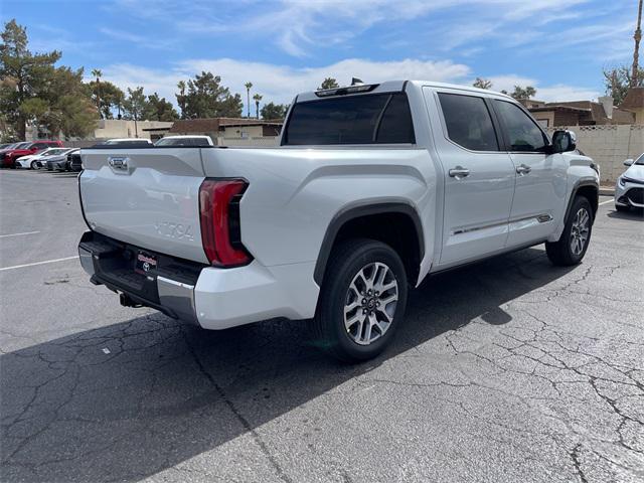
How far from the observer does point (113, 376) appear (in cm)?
351

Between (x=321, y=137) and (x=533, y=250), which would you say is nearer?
(x=321, y=137)

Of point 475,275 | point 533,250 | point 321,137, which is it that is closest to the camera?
point 321,137

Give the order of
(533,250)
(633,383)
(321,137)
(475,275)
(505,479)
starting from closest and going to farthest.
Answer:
(505,479) → (633,383) → (321,137) → (475,275) → (533,250)

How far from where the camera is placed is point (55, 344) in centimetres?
408

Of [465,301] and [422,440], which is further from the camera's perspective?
[465,301]

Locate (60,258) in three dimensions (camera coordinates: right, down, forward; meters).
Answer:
(-3.84, 0.24, 7.32)

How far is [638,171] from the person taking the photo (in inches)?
417

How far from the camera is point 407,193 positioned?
3.63 metres

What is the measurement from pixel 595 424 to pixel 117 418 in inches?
110

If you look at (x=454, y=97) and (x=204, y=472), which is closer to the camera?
(x=204, y=472)

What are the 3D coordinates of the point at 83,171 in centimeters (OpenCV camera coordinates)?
(-186, -55, 388)

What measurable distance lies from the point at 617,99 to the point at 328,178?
171 ft

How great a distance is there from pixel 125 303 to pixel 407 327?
7.58ft

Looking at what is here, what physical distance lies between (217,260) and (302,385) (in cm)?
116

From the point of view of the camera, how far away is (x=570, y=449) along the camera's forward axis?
2641mm

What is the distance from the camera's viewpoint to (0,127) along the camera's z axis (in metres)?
62.4

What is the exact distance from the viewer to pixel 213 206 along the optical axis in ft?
8.64

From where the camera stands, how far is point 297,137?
5168mm

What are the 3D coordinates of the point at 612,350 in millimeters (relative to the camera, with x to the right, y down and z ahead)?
(2224, 836, 3812)

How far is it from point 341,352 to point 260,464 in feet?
3.47

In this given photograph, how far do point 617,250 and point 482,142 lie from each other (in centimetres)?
397

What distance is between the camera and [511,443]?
106 inches
